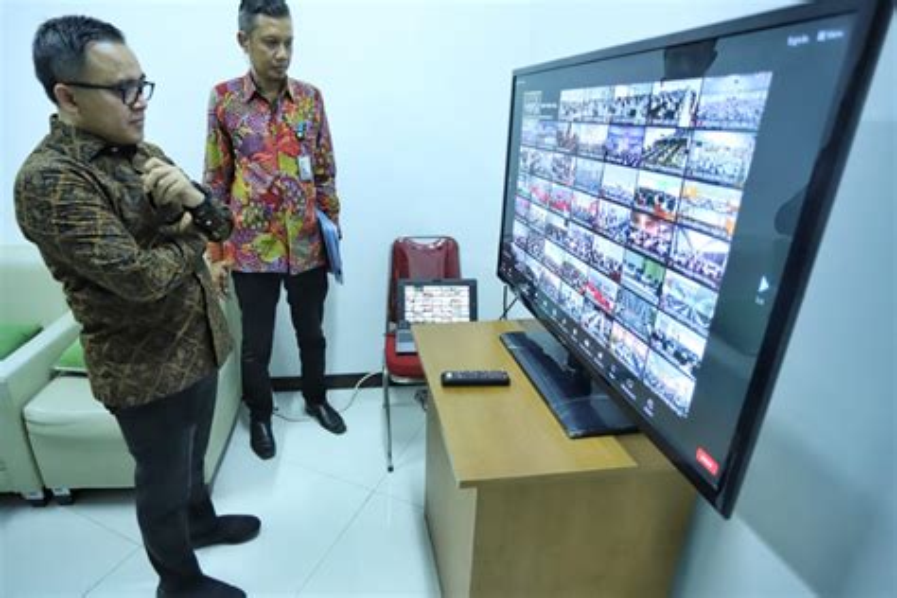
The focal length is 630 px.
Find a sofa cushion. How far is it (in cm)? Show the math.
Location: (69, 411)
Edge pixels: (25, 405), (116, 422)
Apparent size = √((116 − 25)² + (422 − 405)²) = 93 px
Actual size ≈ 37.8 cm
Depth = focal length × actual size ÷ apparent size = 630 × 37.8 ÷ 93 = 256.1 cm
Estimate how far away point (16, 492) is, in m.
2.794
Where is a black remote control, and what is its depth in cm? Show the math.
Location: (475, 377)
Edge pixels: (443, 377), (510, 379)
Apparent size = √((510 − 443)² + (379 − 377)²) = 67 px
Actual size ≈ 20.4 cm
Depth = focal length × actual size ÷ apparent size = 630 × 20.4 ÷ 67 = 191.8 cm
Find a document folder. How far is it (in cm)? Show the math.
Location: (332, 245)
Edge pixels: (320, 209), (339, 282)
Apparent size = √((339 − 320)² + (282 − 209)²) = 75 px
Actual size ≈ 35.7 cm
Depth = focal length × actual size ÷ apparent size = 630 × 35.7 ÷ 75 = 299.9 cm
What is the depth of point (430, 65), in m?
3.330
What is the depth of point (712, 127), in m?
1.321
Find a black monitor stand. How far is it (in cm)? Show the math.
Location: (566, 386)
Edge pixels: (504, 334), (627, 432)
Apparent size = √((627 − 504)² + (432 − 334)²) = 157 px
Actual size ≈ 47.4 cm
Depth = focal length × actual size ÷ apparent size = 630 × 47.4 ÷ 157 = 190.2 cm
